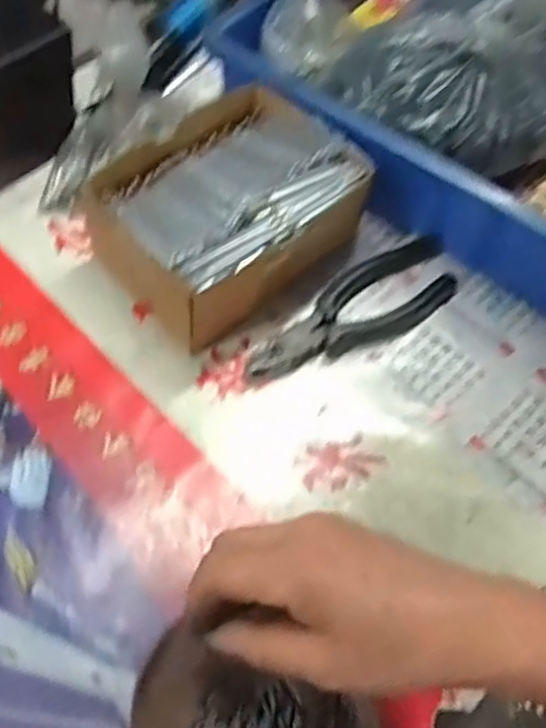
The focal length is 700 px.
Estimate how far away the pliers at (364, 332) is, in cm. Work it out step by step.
Edges: (245, 376), (451, 273)
Physical size parallel to the image plane ≈ 15.8 cm
Size in pixels = √((451 − 245)² + (376 − 273)²) = 230 px
Distance from the camera = focal length × physical size ÷ size in pixels = 700 × 15.8 ÷ 230 = 48.1 cm
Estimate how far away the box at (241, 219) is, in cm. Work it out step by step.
Edges: (118, 285), (325, 125)
Physical size parallel to the image plane ≈ 18.1 cm
Size in pixels = √((325 − 118)² + (285 − 125)²) = 262 px
Distance from the camera = focal length × physical size ÷ size in pixels = 700 × 18.1 ÷ 262 = 48.4 cm
